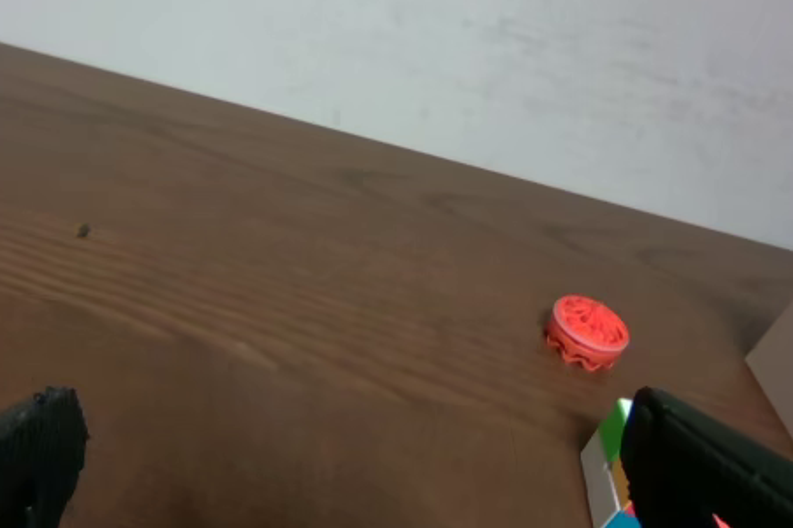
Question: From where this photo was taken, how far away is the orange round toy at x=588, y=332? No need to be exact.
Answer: 38 centimeters

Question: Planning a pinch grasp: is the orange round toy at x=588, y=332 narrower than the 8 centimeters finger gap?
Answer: yes

